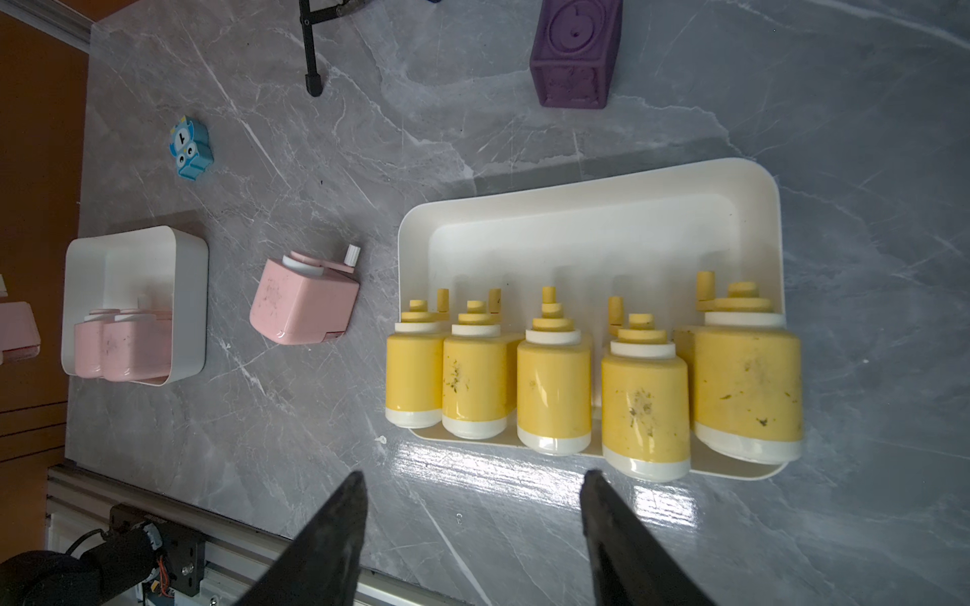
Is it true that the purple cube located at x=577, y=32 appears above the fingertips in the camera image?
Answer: Yes.
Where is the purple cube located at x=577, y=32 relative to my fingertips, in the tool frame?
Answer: Right: 71 millimeters / up: 136 millimeters / forward: 231 millimeters.
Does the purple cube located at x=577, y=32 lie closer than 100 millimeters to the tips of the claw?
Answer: No.
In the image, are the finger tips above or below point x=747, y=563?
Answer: Above.
